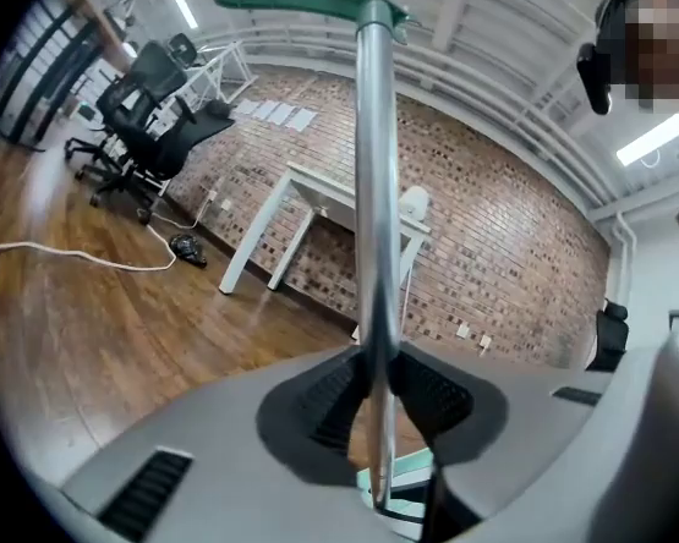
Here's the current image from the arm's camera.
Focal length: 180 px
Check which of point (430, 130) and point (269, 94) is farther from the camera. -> point (269, 94)
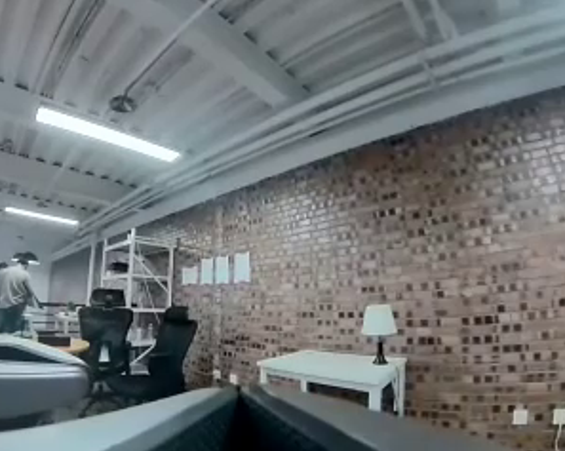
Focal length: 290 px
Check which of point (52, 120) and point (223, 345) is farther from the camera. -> point (223, 345)
